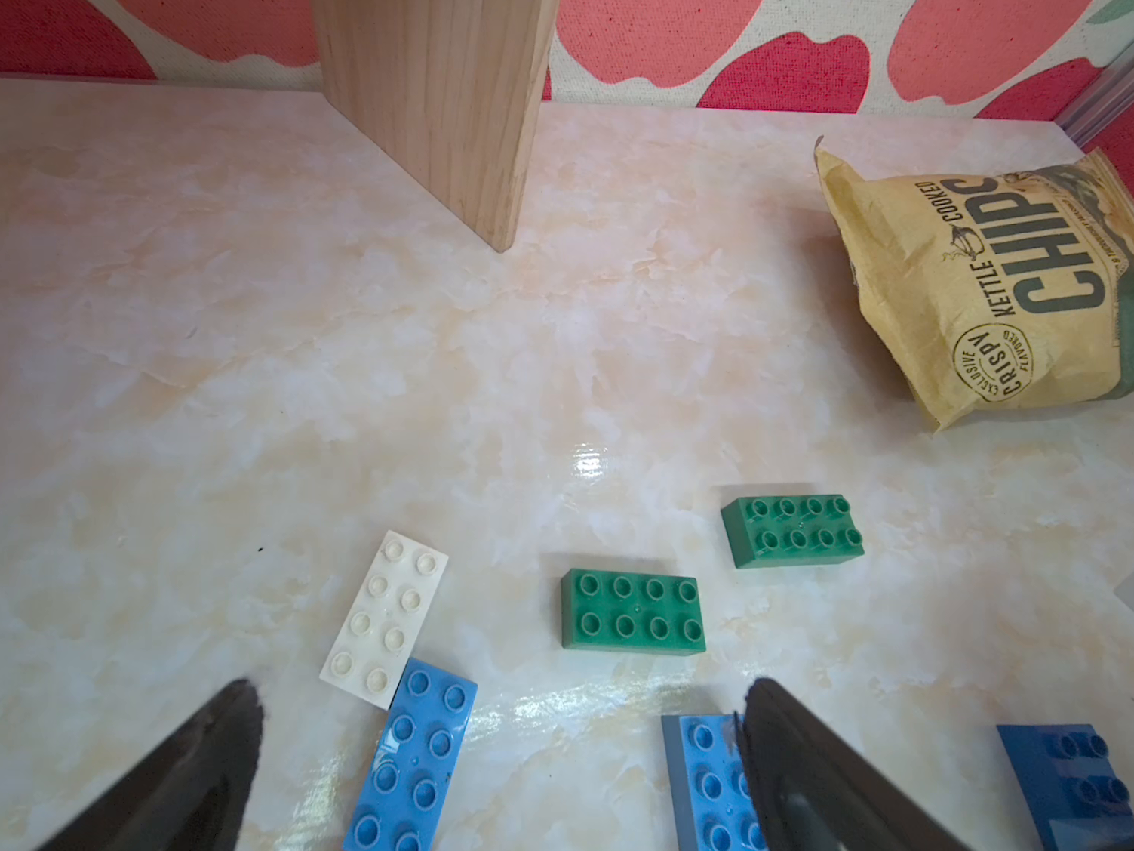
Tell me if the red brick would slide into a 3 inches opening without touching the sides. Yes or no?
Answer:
Not visible
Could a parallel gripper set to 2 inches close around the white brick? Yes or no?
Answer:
Yes
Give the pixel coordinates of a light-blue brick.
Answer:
(414,767)
